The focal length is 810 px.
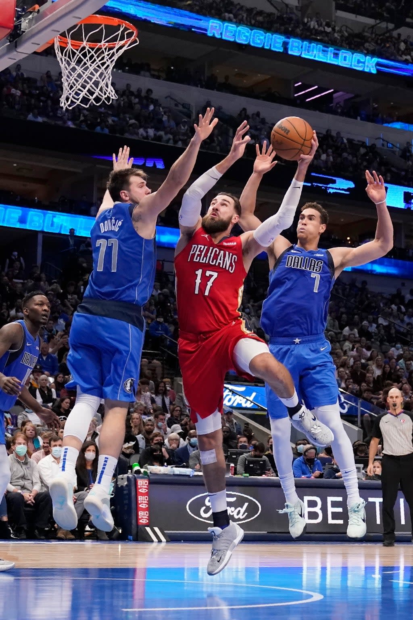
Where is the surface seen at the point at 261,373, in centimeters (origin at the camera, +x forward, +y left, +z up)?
(606, -41, -47)

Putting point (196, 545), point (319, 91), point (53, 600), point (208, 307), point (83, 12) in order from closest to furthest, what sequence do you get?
point (53, 600) < point (208, 307) < point (83, 12) < point (196, 545) < point (319, 91)

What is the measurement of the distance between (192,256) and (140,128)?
2375cm

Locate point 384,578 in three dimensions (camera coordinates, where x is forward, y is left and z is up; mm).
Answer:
(6883, -1507, -2272)

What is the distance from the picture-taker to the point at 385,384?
77.4 ft

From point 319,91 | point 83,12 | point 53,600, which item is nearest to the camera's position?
point 53,600

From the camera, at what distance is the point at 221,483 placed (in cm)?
663

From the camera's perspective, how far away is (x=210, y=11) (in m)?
33.1

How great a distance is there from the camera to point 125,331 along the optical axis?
6.05 meters

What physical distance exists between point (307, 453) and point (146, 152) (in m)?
17.0

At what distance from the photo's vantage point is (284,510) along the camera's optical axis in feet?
25.2

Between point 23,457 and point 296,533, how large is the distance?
20.6ft

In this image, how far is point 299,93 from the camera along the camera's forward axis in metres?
40.1

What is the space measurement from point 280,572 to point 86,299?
320 centimetres

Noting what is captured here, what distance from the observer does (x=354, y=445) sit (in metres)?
17.9

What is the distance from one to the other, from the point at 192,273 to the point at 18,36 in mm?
3697

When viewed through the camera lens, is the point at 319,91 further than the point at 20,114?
Yes

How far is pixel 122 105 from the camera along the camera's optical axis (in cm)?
2980

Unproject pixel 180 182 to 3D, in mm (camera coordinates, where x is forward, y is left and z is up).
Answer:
(5844, 187, 917)

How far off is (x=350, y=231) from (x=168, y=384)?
24.2m

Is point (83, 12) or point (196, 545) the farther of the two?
point (196, 545)

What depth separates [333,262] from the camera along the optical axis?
8117 millimetres

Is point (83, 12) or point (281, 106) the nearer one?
point (83, 12)
